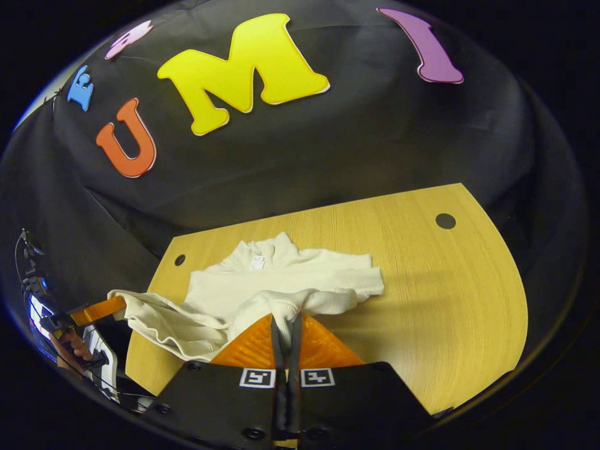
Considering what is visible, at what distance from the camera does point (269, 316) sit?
12.8cm

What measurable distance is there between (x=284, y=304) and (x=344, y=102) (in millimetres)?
456

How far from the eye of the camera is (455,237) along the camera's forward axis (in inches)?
14.97

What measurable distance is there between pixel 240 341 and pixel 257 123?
488mm

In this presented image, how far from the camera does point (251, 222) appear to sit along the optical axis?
2.209ft

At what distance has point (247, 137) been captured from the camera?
0.451m

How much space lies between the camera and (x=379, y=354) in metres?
0.260

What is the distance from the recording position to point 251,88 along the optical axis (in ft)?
1.138

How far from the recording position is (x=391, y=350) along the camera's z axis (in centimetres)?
25.8

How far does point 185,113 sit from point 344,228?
21.88 inches

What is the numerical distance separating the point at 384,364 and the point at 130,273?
119.2cm

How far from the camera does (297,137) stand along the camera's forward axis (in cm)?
44.7

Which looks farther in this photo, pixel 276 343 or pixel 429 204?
pixel 429 204

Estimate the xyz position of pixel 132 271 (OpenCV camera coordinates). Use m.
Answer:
(-0.895, 0.279, 0.765)

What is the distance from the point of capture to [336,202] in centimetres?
60.2

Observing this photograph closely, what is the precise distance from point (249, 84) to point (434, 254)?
600 millimetres

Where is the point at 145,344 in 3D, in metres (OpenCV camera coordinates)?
(-0.492, 0.439, 0.382)

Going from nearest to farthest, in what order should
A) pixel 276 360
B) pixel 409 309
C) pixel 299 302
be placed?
pixel 276 360 < pixel 299 302 < pixel 409 309

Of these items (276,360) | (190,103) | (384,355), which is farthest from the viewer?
(190,103)

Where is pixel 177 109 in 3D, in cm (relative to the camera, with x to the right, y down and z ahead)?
(-31.9, -35.7, 37.2)

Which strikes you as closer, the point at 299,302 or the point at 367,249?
the point at 299,302

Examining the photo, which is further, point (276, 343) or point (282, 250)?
point (282, 250)

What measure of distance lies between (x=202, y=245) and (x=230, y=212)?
0.178m
